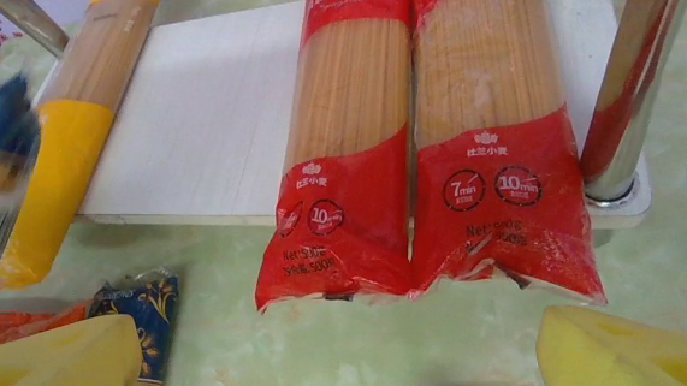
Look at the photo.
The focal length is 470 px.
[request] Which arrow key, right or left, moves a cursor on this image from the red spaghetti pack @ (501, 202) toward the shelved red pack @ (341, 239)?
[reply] Left
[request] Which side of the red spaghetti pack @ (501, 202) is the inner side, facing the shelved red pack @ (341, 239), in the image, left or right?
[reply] Left
